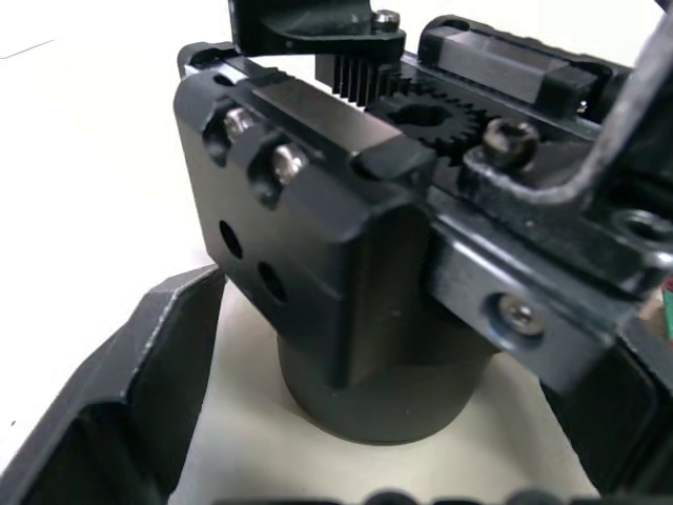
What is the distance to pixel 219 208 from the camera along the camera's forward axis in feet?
0.23

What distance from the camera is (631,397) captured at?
62 millimetres

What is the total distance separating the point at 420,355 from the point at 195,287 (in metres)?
0.04

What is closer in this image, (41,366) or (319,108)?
(319,108)

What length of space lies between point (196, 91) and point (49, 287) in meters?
0.07

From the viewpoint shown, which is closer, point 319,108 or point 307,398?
point 319,108

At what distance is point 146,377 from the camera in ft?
0.20

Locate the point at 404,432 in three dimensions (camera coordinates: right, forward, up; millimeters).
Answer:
(14, 86, -38)

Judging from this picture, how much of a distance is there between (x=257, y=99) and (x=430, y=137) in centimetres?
2.7

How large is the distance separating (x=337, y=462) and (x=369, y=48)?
0.08 metres

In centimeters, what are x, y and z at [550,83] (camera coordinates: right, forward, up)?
(3.3, 6.3, 2.5)

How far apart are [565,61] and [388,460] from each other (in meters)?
0.08

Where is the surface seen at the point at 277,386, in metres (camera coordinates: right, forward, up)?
(-0.014, 0.095, -0.032)

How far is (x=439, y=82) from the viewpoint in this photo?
0.236ft

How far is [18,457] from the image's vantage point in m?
0.05

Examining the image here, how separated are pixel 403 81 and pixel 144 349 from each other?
0.200 ft

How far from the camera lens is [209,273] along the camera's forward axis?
80mm

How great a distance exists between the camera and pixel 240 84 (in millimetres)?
64

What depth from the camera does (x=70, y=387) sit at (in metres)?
0.06

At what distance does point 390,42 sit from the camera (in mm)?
76
